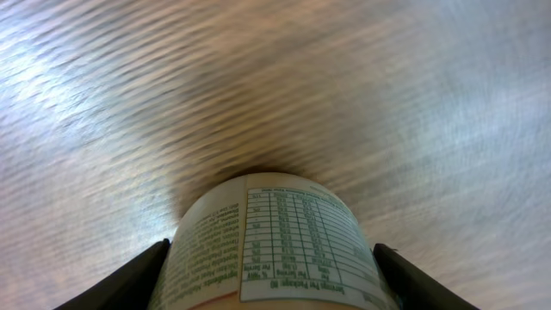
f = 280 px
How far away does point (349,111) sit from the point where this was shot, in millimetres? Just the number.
93
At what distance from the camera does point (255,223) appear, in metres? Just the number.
0.073
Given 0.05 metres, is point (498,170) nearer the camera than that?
no
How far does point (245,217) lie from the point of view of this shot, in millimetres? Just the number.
75
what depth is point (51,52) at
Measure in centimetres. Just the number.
7.6
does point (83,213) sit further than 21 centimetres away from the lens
no
